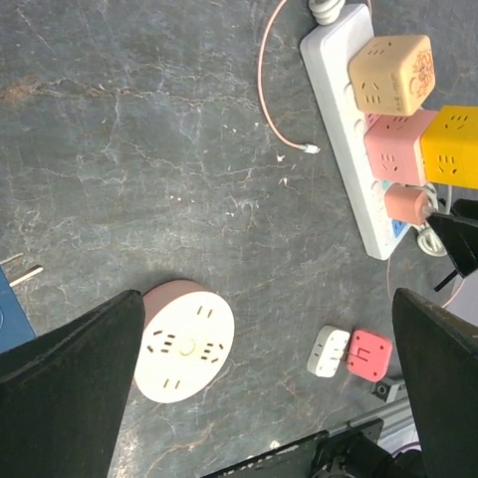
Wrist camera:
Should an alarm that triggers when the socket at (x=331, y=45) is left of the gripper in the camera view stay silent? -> yes
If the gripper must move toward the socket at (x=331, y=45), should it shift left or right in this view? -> right
